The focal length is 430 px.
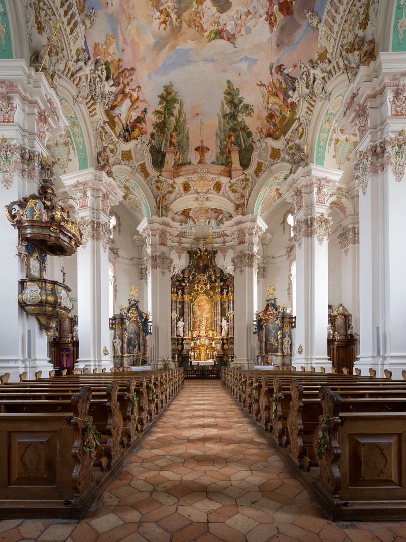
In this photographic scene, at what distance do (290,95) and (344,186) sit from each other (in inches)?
185

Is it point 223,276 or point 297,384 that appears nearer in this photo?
point 297,384

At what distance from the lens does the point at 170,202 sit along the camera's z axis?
68.1 ft

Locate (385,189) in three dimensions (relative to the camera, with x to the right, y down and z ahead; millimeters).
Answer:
(3713, -1652, 8680)

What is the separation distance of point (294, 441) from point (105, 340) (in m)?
9.59

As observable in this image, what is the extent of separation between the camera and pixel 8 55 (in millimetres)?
8445

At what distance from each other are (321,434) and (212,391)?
12.0 m

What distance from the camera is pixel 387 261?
8.49 meters

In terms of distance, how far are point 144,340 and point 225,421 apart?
11496mm

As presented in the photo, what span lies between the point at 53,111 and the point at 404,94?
733cm

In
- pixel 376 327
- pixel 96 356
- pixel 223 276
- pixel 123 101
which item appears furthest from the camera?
pixel 223 276

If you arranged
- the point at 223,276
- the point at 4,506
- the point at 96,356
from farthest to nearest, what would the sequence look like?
the point at 223,276
the point at 96,356
the point at 4,506

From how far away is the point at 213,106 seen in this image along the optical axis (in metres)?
18.3

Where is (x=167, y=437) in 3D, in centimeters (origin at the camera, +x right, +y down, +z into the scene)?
(-54, 257, 657)

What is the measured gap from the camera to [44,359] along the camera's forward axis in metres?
8.57

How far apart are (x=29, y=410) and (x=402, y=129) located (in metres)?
8.29

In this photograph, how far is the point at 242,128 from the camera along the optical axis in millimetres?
18531

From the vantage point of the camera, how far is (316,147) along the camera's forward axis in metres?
13.6

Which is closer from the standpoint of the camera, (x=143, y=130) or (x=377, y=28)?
(x=377, y=28)

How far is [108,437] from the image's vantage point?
4.65m

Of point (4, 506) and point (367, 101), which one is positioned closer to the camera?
point (4, 506)

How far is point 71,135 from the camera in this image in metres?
12.9

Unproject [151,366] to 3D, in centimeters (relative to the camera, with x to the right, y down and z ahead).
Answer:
(-232, 433, 1928)
